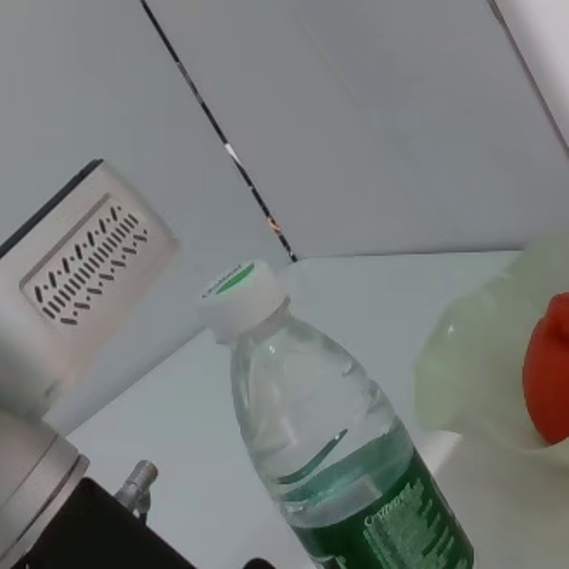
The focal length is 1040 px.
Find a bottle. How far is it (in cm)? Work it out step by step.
Location: (348, 479)
Endpoints: (273, 499), (400, 423)
Size in pixels = √((400 − 273)² + (499 − 423)²) = 148 px
True size ≈ 5.8 cm
Depth = focal length × true size ÷ size in pixels = 1040 × 5.8 ÷ 148 = 40.8 cm
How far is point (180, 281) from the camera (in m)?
0.988
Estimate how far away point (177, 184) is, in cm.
98.5
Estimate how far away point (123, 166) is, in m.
0.961
